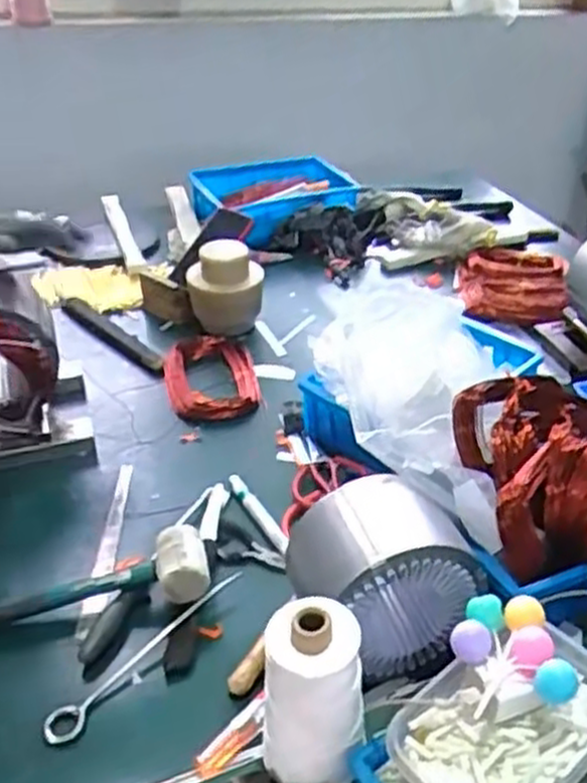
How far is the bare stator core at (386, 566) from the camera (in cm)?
72.9
